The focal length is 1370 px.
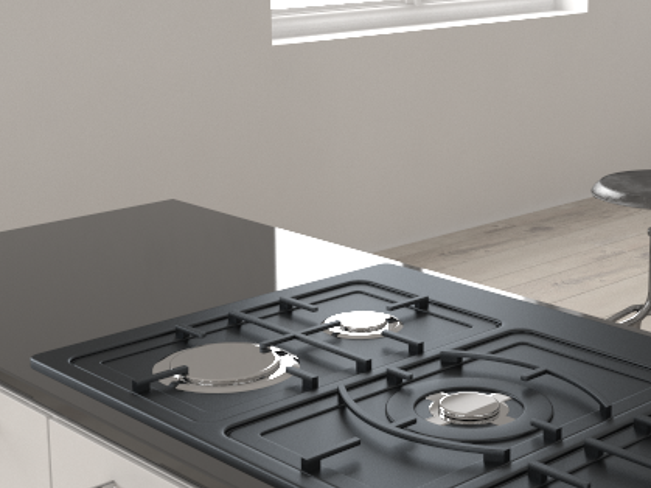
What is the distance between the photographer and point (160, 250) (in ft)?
6.25

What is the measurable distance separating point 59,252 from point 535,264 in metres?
3.31

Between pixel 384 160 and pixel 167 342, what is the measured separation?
3.74 m

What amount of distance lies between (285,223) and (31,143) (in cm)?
106

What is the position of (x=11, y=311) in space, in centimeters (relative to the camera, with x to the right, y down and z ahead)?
(-37, 8, 165)

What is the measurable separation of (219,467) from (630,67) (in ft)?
17.1

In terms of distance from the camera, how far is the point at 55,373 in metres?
1.44

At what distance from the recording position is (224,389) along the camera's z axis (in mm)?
1384

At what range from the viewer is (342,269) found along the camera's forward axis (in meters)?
1.80

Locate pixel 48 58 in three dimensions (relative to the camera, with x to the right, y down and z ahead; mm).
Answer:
(-838, -567, 4212)

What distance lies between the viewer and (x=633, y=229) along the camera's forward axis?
5498 mm

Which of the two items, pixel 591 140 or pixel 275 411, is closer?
pixel 275 411

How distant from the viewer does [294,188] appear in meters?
4.95

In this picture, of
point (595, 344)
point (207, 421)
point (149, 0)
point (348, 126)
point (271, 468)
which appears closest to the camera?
point (271, 468)

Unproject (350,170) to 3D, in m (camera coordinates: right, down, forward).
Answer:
(0.09, -0.28, 5.11)

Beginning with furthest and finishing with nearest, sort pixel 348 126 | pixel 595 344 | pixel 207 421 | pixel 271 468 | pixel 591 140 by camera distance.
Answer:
pixel 591 140
pixel 348 126
pixel 595 344
pixel 207 421
pixel 271 468

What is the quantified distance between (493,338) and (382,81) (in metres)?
3.70

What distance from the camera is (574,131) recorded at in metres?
5.94

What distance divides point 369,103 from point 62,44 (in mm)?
1307

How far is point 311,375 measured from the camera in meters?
1.38

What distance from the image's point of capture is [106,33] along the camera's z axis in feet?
14.2

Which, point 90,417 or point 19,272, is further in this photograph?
point 19,272

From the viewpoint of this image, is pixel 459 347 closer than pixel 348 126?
Yes
